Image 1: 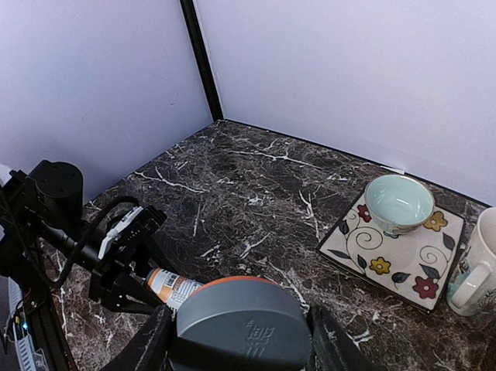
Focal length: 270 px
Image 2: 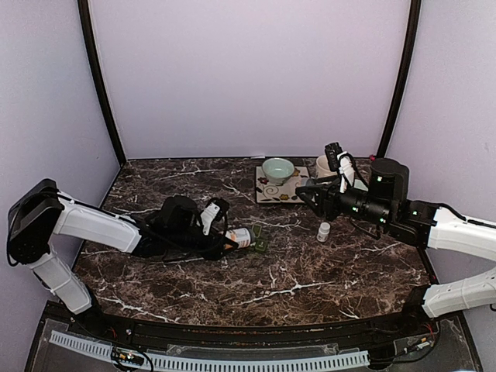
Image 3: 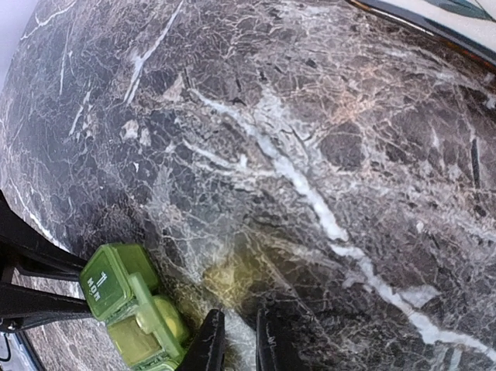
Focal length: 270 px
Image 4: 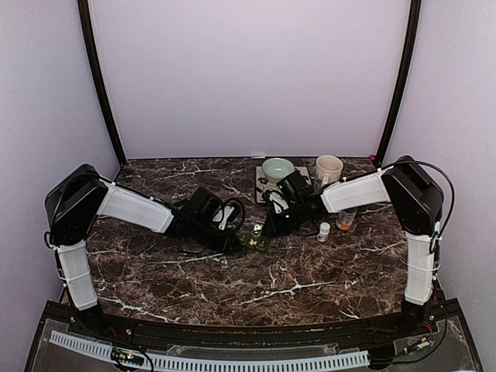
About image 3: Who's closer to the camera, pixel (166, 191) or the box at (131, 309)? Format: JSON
{"estimate": "box at (131, 309)"}
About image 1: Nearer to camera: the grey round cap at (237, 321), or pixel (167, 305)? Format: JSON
{"estimate": "grey round cap at (237, 321)"}
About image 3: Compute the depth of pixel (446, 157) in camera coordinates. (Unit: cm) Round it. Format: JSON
{"estimate_cm": 7}
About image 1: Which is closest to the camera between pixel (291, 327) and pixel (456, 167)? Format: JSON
{"estimate": "pixel (291, 327)"}
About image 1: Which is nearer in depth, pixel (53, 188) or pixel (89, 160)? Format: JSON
{"estimate": "pixel (53, 188)"}
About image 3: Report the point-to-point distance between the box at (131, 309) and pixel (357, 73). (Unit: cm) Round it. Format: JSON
{"estimate_cm": 13}
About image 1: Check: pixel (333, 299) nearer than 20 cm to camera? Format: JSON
{"estimate": false}
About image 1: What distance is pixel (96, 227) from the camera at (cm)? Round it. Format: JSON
{"estimate_cm": 30}
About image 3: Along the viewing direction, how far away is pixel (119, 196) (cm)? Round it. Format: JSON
{"estimate_cm": 14}
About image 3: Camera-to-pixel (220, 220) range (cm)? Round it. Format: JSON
{"estimate_cm": 11}
